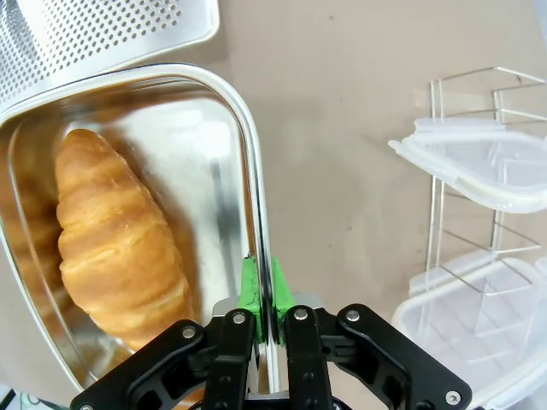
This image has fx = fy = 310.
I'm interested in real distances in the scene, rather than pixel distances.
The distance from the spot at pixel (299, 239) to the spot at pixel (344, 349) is 8 inches.
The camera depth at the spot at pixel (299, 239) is 12 inches.
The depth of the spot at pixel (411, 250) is 12 inches.
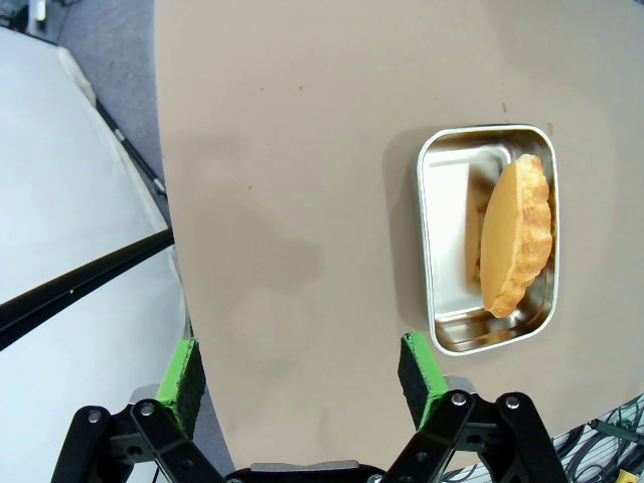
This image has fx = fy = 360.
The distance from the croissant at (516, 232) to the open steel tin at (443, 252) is 3 inches.
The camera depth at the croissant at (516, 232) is 10 inches.
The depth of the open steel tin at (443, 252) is 13 inches.
